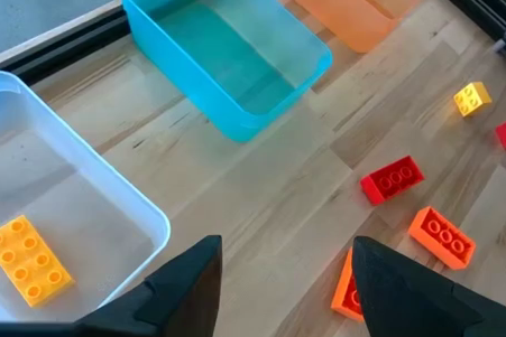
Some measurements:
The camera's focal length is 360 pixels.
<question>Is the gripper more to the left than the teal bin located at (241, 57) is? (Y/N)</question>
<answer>N</answer>
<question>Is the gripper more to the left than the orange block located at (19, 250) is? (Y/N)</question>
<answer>N</answer>
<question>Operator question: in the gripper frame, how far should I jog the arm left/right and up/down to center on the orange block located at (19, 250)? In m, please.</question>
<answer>left: 0.191 m / down: 0.078 m</answer>
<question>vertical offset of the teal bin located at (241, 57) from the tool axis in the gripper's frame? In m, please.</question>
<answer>up: 0.058 m</answer>
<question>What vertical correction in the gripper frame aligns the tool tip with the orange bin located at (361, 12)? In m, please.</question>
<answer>up: 0.108 m</answer>
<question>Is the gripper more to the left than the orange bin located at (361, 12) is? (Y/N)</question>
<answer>Y</answer>
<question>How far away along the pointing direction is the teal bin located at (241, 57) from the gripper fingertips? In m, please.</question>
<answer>0.349 m</answer>
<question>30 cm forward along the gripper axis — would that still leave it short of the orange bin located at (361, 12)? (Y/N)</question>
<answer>Y</answer>
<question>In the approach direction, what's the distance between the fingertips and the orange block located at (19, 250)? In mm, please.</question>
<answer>141 mm</answer>
